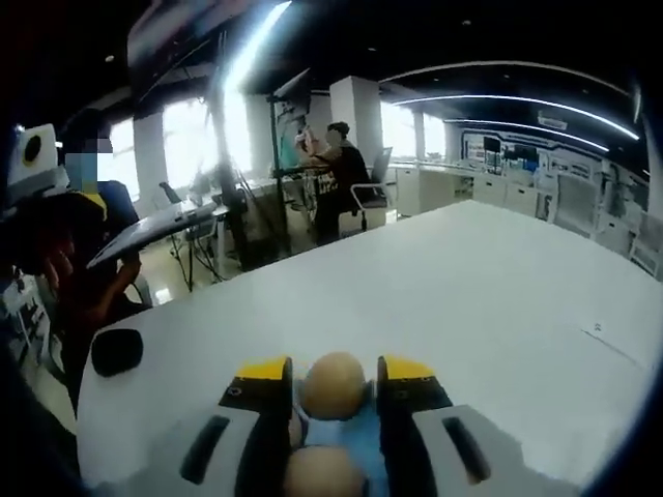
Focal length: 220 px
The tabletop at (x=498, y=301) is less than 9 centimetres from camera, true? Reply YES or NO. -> NO
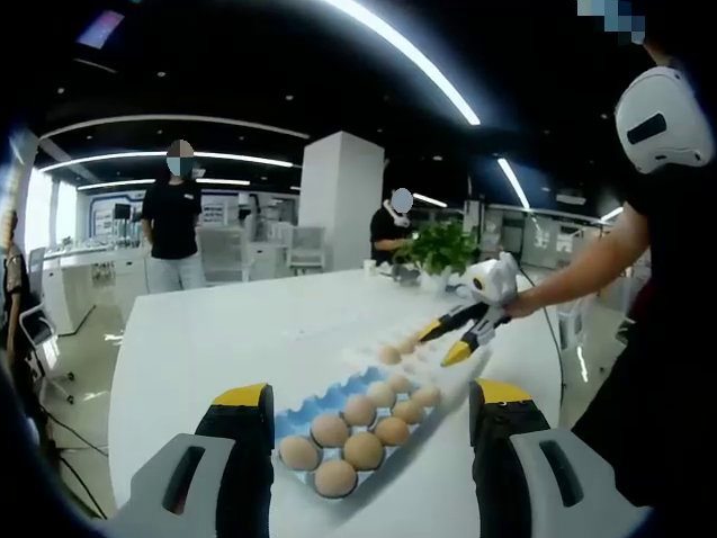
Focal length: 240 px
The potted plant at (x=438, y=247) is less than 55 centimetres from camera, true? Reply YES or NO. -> NO
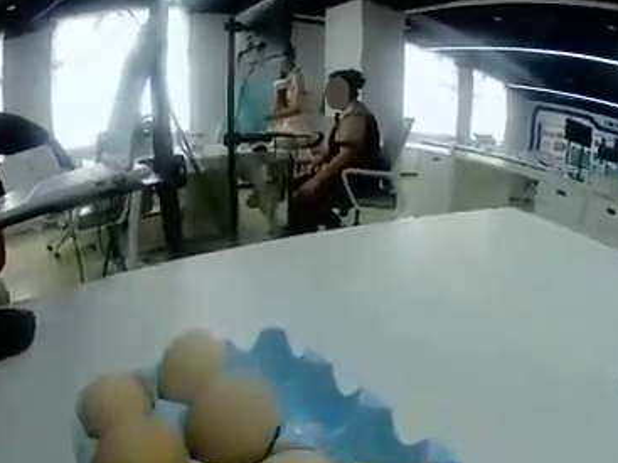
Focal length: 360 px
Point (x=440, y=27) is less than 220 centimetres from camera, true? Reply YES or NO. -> NO
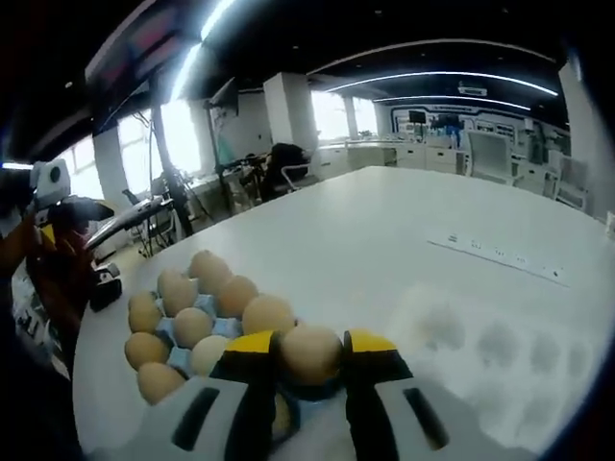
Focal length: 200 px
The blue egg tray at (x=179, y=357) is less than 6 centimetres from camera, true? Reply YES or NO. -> NO
